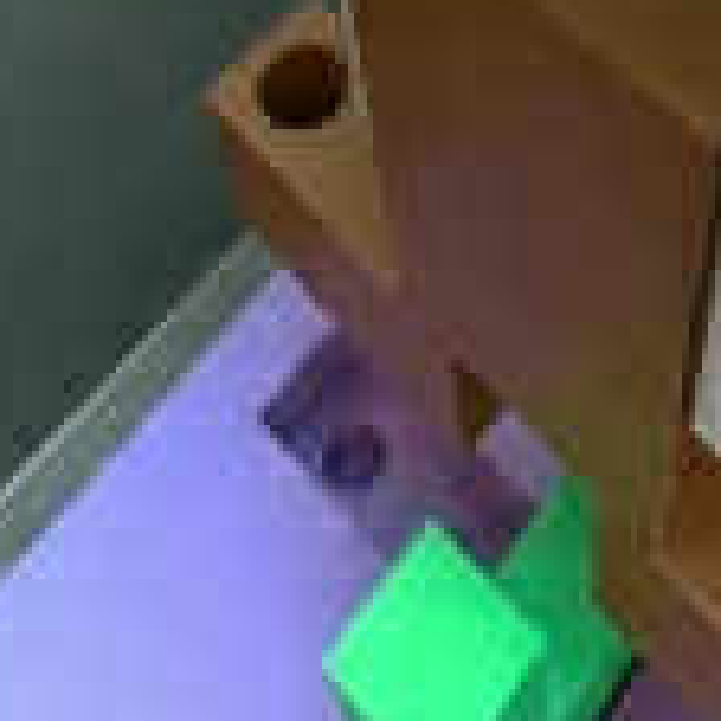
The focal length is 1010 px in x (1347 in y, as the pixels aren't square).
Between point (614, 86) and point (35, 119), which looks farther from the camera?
point (35, 119)

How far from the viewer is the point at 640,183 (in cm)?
11.1

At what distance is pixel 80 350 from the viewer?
352mm

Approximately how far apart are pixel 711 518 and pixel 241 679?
0.131 meters

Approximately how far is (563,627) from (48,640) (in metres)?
0.128

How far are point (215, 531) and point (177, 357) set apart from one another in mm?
101

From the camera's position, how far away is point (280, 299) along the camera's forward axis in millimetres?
296

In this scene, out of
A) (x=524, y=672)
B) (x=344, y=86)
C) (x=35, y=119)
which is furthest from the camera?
(x=35, y=119)

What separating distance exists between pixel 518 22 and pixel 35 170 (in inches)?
9.51

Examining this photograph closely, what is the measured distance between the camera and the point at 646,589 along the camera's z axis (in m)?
0.162

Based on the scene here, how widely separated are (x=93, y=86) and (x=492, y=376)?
20.1cm

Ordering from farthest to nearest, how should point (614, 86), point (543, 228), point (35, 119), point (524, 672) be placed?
point (35, 119)
point (524, 672)
point (543, 228)
point (614, 86)

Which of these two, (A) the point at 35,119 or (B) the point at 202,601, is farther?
(A) the point at 35,119

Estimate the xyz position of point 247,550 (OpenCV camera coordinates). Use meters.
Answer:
(-0.028, 0.037, 0.263)

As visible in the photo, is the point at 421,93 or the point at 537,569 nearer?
the point at 421,93

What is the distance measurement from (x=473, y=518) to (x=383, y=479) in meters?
0.028

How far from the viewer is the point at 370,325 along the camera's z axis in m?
0.206

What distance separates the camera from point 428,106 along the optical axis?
0.465 feet

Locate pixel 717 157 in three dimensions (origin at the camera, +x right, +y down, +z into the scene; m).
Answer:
(0.036, -0.016, 0.099)

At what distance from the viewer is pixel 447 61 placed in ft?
0.432

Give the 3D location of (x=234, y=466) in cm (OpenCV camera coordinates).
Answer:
(-3.2, 2.1, 27.4)

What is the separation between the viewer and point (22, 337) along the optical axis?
13.35 inches

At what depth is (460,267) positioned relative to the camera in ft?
0.524
